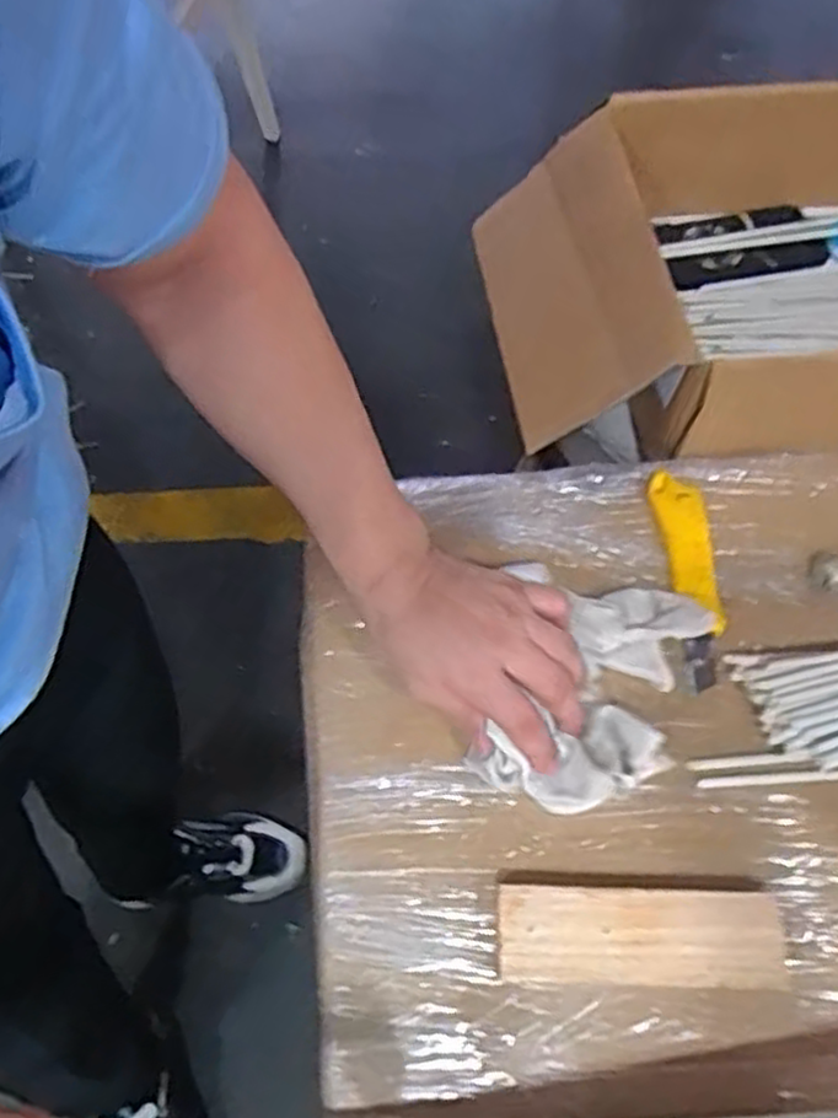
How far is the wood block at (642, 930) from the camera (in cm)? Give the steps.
Edge pixels: (497, 934), (785, 941)
Physical span parallel to the image plane ≈ 16.9 cm
Apparent span = √((785 - 497)² + (941 - 934)²) = 288 px
Focal length ≈ 850 px
Depth = focal length · physical span / apparent span = 850 · 16.9 / 288 = 49.9 cm
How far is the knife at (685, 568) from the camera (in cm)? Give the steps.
Edge pixels: (664, 470), (715, 683)
Physical span parallel to the image plane ≈ 15.7 cm
Apparent span = √((715 - 664)² + (683 - 470)²) = 219 px
Depth = focal length · physical span / apparent span = 850 · 15.7 / 219 = 60.9 cm
